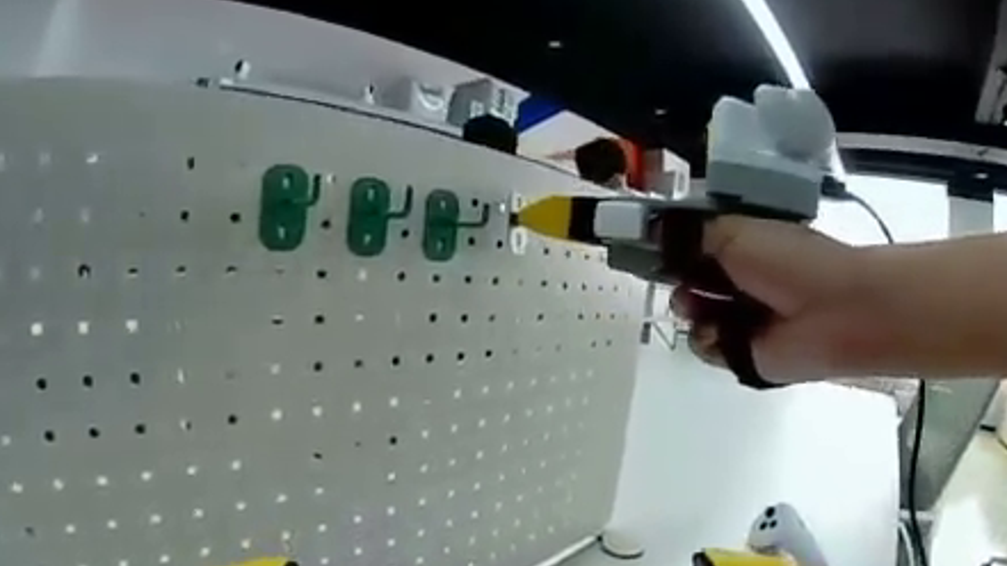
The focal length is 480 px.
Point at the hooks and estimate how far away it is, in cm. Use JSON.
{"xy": [368, 217], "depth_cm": 25.9}
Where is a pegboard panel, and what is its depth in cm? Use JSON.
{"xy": [213, 398], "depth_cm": 21.6}
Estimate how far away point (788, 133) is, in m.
0.197
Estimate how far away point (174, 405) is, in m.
0.201
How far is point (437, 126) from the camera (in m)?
2.547
